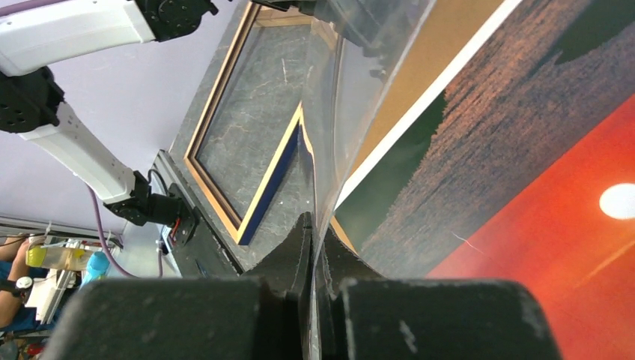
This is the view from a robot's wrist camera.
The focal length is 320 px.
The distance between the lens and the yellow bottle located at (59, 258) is 104.0 cm.
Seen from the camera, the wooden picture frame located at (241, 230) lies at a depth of 50.5 cm.
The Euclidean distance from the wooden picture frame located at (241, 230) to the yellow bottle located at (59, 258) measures 91.1 cm.
